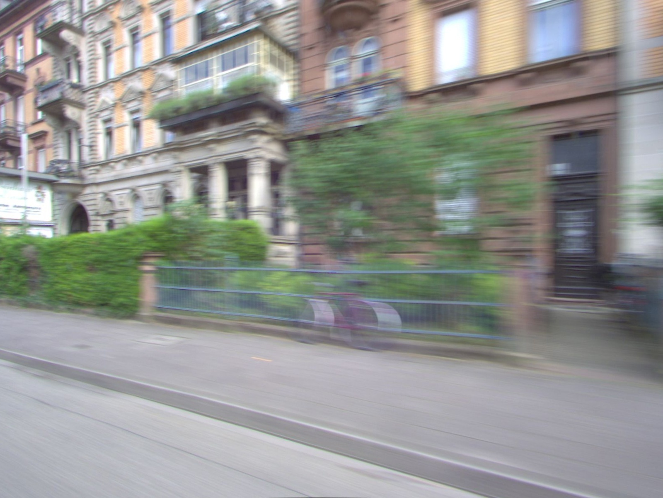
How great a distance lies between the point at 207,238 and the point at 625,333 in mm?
8557

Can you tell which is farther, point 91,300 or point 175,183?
point 175,183

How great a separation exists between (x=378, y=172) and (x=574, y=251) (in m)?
6.21

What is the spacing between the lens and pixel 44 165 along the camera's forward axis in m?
23.4

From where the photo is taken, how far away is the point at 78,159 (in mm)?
21147

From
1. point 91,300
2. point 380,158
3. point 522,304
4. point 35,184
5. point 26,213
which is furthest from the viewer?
point 35,184

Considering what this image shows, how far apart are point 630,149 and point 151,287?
436 inches

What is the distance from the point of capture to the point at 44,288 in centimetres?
1121

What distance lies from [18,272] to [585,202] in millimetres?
15736

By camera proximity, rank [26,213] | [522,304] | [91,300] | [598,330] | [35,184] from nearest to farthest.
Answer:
[522,304] < [598,330] < [91,300] < [26,213] < [35,184]

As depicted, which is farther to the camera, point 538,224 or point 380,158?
point 538,224

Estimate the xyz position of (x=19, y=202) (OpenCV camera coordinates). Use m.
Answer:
(-12.08, -1.74, 15.35)

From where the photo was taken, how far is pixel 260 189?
12.4 metres

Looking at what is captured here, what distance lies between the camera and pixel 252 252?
37.6ft

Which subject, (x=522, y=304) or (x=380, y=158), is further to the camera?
(x=380, y=158)

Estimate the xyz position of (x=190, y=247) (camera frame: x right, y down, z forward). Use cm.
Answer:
(-309, -2, 880)

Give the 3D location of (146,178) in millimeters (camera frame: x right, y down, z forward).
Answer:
(-8452, -3098, 18318)

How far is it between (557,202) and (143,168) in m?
16.4

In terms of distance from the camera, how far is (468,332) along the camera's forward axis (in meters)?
6.52

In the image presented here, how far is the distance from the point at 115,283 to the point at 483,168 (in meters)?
8.03

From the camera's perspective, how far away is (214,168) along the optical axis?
1331 cm

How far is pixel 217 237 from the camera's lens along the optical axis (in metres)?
8.77

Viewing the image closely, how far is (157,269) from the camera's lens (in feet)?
28.8
